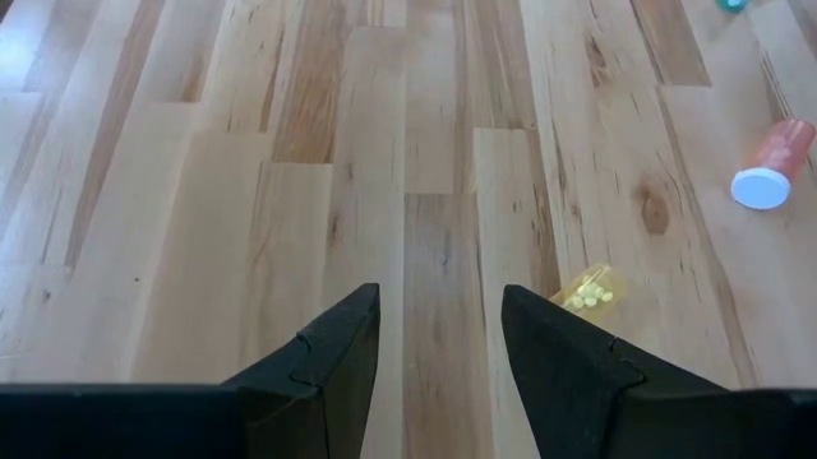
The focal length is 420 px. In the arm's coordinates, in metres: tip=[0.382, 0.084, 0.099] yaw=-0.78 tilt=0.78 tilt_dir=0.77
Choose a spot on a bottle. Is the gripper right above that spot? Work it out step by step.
Bottle: pixel (761, 184)
Going straight down, the gripper lands at: (426, 362)
Error right in the picture ≈ 0.199 m
Error up in the picture ≈ 0.099 m
Picture right, in the arm's axes = (cos(yaw), sin(yaw)) = (cos(-0.78), sin(-0.78)) = (0.711, -0.703)
Picture up, in the arm's axes = (-sin(yaw), cos(yaw)) = (0.703, 0.711)
Move = error right × picture right + error up × picture up = 0.199 × (0.711, -0.703) + 0.099 × (0.703, 0.711) = (0.211, -0.070) m
Target = tip + move = (0.382, 0.084) + (0.211, -0.070) = (0.593, 0.014) m
Length of the move = √(0.211² + (-0.070)²) = 0.222 m
Lined up (within 0.02 m)? 0.222 ≥ 0.02, so no
